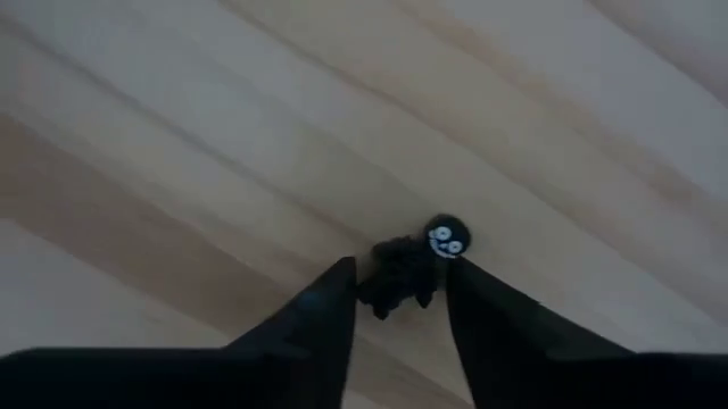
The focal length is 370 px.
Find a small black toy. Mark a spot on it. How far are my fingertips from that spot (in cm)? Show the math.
Where the fingertips would meet: pixel (399, 269), depth ≈ 10.9 cm
Small black toy: pixel (415, 259), depth ≈ 10.4 cm
Forward = object depth - fingertip depth = 10.4 - 10.9 = -0.5 cm
Right of the fingertips ≈ 0.4 cm
Down from the fingertips ≈ -0.4 cm
Distance = √(forward² + right² + down²) = √((-0.5)² + 0.4² + (-0.4)²) = 0.8 cm
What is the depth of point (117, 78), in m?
0.108
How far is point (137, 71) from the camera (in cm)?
10.8
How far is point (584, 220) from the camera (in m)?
0.110
